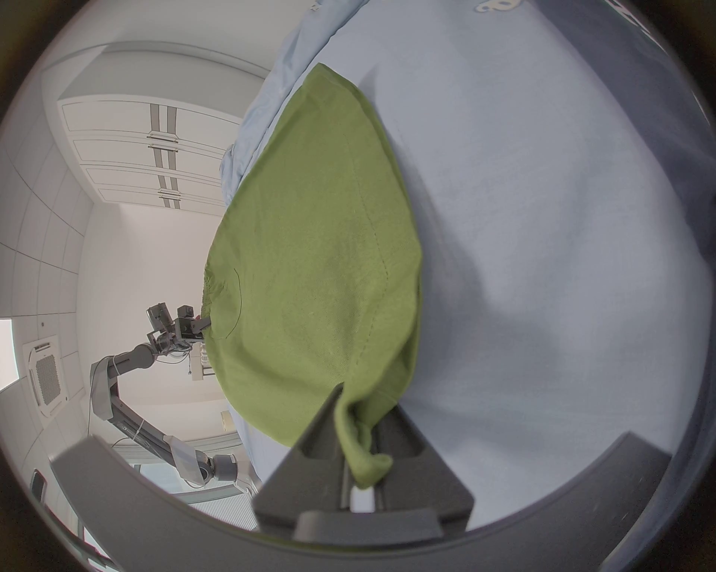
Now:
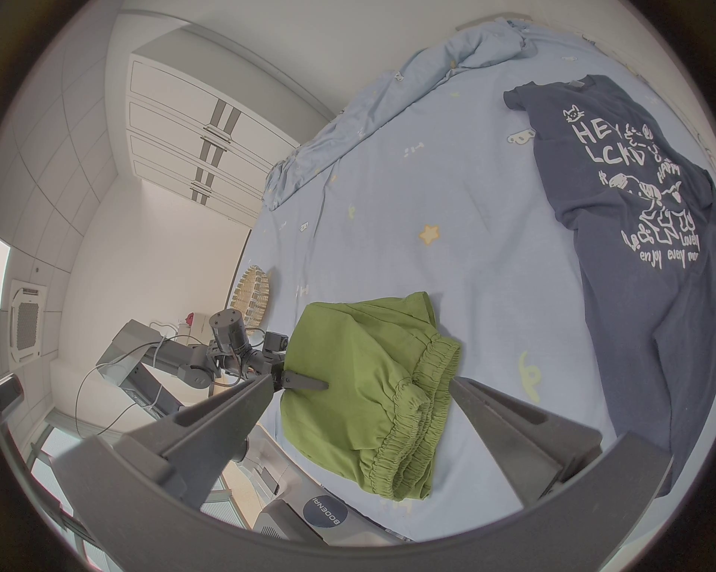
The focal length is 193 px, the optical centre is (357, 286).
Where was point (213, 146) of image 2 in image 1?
[163, 151]
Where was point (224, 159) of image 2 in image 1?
[179, 160]
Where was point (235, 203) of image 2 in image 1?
[207, 199]
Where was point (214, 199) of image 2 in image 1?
[186, 200]
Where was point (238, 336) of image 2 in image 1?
moved
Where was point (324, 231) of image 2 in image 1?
hidden
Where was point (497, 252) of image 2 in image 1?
[467, 334]
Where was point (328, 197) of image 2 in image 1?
hidden
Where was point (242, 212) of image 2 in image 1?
[217, 205]
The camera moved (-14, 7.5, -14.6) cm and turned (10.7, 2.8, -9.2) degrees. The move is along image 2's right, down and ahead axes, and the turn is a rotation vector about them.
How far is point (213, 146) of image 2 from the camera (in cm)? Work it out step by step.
In image 1: (163, 151)
Lens distortion: too large to triangulate
Depth by eye ≈ 108.5 cm
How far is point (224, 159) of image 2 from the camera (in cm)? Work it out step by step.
In image 1: (179, 160)
Lens distortion: too large to triangulate
Depth by eye ≈ 123.1 cm
